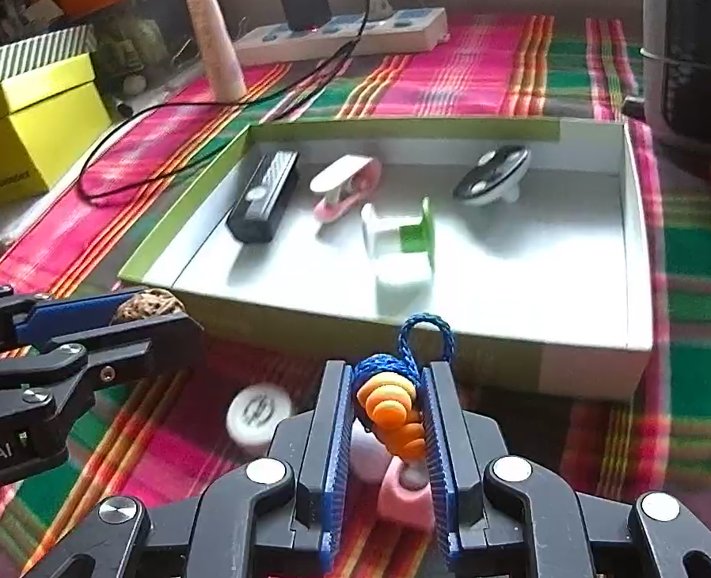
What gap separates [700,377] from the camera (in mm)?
156

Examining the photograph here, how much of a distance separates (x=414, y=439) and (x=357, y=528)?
0.068m

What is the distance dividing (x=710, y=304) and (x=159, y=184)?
0.380 meters

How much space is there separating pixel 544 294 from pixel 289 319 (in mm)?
110

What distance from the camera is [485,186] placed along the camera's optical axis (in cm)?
23.7

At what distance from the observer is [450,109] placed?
333 mm

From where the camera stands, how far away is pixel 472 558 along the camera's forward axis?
68 mm

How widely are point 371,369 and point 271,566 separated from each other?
0.059m

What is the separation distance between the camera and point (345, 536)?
0.156 meters

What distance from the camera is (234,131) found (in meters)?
0.397

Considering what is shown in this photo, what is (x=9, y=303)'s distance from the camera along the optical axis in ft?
0.486

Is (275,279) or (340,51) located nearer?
(275,279)

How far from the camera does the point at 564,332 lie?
188mm

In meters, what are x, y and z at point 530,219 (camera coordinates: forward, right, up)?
(0.236, 0.089, 0.035)

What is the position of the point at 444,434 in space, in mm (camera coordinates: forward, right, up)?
(91, 17, -29)

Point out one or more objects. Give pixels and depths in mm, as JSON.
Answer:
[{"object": "small orange ribbed charm", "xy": [391, 410], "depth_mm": 107}, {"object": "white round cap", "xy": [259, 412], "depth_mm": 179}]

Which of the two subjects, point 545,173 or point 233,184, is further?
point 233,184

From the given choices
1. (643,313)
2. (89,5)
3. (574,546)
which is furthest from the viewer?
(89,5)
